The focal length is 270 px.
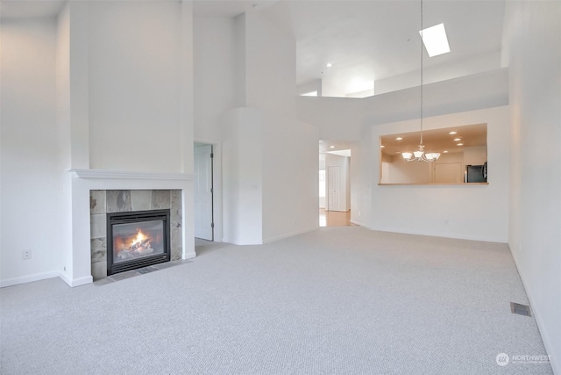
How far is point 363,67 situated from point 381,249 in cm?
665

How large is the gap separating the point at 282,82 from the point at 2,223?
5.72m

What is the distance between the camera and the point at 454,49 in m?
7.89

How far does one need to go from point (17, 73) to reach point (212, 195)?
3353mm

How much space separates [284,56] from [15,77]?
17.1 feet

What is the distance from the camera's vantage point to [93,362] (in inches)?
70.4

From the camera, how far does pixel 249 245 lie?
533 cm

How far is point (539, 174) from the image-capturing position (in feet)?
7.72

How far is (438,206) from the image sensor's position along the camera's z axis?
6.36m

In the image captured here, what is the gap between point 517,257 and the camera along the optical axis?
3.84 m

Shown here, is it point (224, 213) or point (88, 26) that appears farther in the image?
point (224, 213)

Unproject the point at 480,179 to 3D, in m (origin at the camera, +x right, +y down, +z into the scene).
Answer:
(5.45, -0.21, 7.38)

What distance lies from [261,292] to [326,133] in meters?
5.68

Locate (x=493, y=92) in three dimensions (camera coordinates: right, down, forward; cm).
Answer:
(467, -207, 593)

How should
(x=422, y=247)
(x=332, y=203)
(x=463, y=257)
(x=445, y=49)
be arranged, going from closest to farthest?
(x=463, y=257), (x=422, y=247), (x=445, y=49), (x=332, y=203)

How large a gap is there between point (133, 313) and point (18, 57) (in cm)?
338

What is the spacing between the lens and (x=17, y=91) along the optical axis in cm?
326

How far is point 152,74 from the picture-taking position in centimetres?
405

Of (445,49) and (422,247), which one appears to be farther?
(445,49)

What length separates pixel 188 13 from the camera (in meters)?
4.41

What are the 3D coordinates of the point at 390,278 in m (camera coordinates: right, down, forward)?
(1.37, 1.13, 3.36)

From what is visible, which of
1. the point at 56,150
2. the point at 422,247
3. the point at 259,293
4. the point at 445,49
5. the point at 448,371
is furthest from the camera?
the point at 445,49

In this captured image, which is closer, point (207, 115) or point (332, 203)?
point (207, 115)
